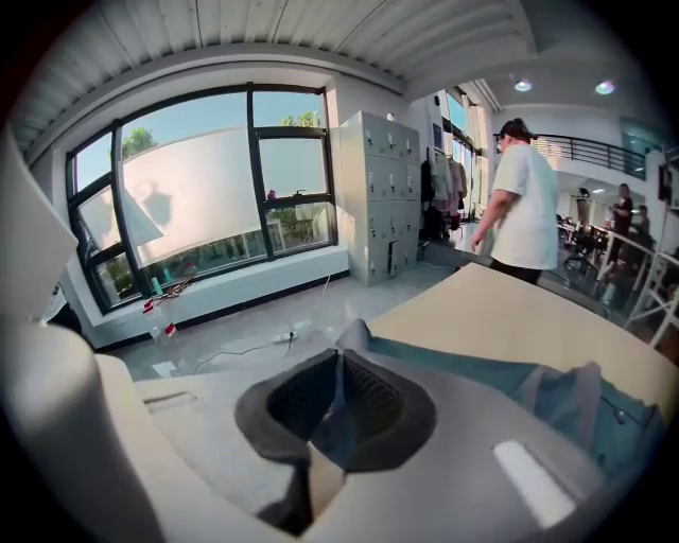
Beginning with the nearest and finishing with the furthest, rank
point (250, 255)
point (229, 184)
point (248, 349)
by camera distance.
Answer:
point (248, 349) → point (229, 184) → point (250, 255)

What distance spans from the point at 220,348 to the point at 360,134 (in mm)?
2303

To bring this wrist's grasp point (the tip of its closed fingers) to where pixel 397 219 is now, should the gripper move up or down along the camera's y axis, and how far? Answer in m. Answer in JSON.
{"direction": "up", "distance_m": 0.660}

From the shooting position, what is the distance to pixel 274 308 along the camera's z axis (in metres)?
1.61

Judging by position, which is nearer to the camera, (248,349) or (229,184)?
(248,349)

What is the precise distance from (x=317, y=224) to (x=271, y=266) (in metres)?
0.87

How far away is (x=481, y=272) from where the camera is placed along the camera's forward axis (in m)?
0.40

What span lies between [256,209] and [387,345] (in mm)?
1944

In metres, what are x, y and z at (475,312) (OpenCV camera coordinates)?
(0.262, 0.079, 0.252)

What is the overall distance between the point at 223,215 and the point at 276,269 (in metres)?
0.87

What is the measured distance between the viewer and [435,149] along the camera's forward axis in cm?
202.3

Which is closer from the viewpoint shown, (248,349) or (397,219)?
(248,349)

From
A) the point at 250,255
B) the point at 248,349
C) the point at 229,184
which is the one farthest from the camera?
the point at 250,255

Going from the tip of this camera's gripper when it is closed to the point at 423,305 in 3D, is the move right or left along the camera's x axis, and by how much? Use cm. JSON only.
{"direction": "right", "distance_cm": 17.1}

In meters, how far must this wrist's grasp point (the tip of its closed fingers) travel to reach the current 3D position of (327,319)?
1.35

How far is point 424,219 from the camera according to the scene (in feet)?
8.16

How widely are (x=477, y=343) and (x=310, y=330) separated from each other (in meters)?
1.26

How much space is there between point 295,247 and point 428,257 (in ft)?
6.69

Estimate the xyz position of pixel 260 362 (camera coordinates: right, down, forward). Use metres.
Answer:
(-0.595, 0.661, 1.003)

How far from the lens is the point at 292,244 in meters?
2.02

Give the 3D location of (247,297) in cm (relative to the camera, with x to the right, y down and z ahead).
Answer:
(-103.8, 28.1, 160.3)

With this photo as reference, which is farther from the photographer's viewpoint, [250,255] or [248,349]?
[250,255]

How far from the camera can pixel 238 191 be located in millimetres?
1471

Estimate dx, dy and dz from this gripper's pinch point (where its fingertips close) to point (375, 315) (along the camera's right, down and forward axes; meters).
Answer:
(0.309, 0.341, 1.292)

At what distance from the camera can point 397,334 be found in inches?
9.33

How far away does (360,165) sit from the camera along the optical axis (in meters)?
1.37

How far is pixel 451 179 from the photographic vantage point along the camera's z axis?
2022mm
